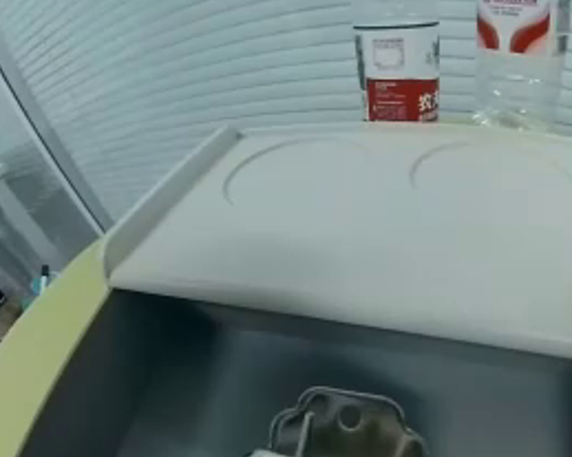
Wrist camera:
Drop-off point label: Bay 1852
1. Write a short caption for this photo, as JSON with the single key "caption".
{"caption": "Two clear bottles stand behind a white panel above a dark grey compartment, with blinds in the background"}
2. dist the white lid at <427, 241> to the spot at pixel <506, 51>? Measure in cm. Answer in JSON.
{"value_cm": 19.2}
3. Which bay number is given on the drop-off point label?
Bay 1852
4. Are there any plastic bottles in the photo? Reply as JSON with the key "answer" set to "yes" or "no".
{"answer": "yes"}
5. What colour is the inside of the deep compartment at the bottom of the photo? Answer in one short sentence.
The inside of the compartment is dark grey.
